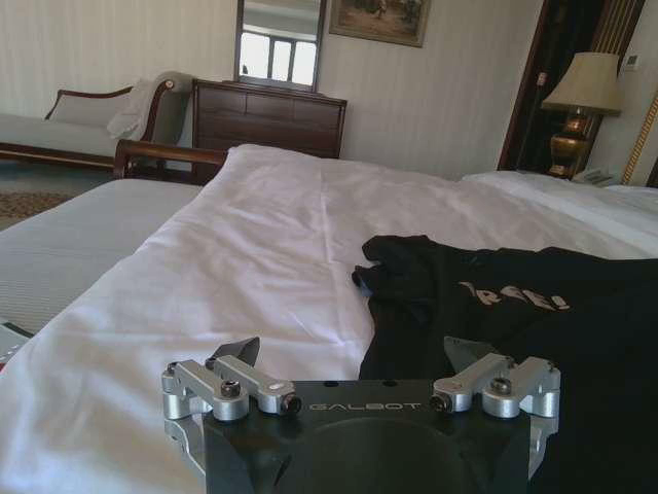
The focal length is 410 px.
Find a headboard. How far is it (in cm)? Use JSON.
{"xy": [236, 113], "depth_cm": 307.2}
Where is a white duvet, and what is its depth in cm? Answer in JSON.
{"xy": [257, 257], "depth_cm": 60.2}
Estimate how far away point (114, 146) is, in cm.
286.1
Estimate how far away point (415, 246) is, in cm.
69.0
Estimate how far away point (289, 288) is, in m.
0.513
